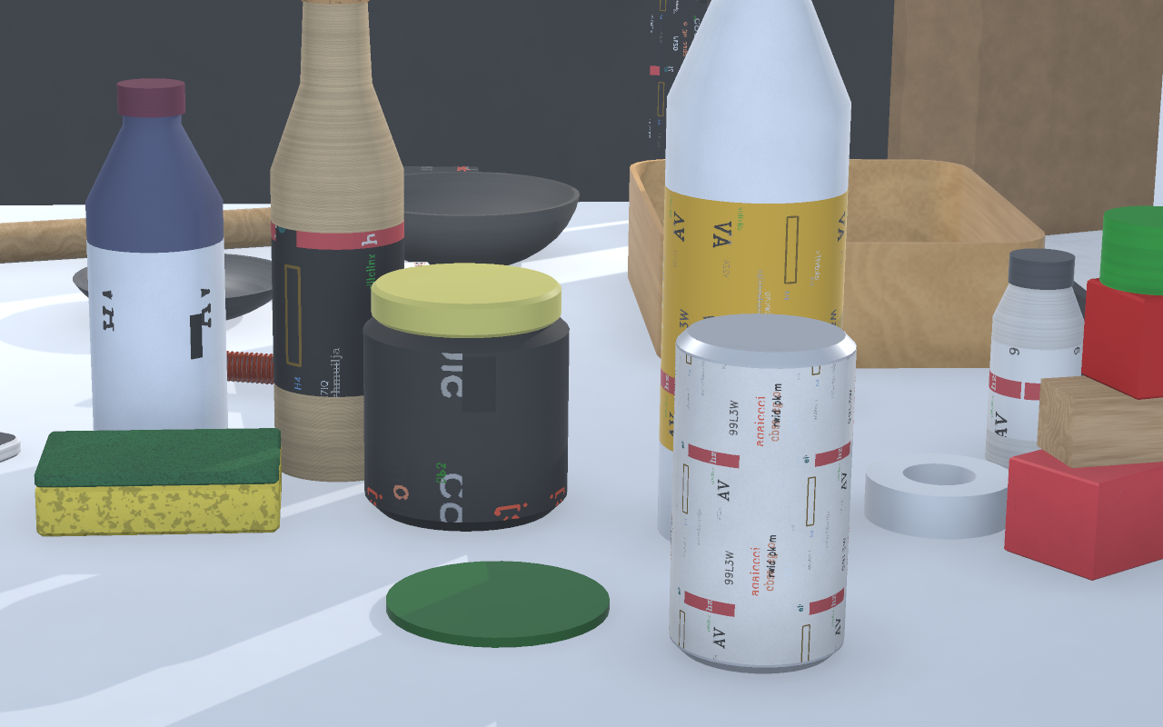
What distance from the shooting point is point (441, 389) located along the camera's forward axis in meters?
1.074

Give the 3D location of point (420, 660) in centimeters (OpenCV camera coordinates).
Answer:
(-6.0, 11.0, 95.0)

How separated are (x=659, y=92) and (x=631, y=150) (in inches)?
6.63

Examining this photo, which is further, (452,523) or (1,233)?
(1,233)

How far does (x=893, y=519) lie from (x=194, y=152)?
1.154 feet

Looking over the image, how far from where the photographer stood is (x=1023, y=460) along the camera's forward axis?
3.493 ft

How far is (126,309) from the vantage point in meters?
1.142

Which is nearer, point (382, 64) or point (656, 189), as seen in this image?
point (656, 189)

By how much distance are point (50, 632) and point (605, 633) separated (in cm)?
21.1

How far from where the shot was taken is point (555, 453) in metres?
1.105

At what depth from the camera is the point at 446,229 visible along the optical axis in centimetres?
153.7

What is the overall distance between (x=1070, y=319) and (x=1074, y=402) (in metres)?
0.136

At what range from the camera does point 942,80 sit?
223.13 inches

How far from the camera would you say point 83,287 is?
1.428 meters

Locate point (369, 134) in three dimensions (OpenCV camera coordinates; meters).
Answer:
(-0.094, -0.101, 1.134)

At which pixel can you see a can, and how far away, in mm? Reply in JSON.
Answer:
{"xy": [760, 492], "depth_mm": 919}

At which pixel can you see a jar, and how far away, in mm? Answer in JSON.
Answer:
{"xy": [466, 396], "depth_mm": 1074}

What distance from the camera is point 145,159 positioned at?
113.5 cm

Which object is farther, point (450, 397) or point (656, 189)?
point (656, 189)
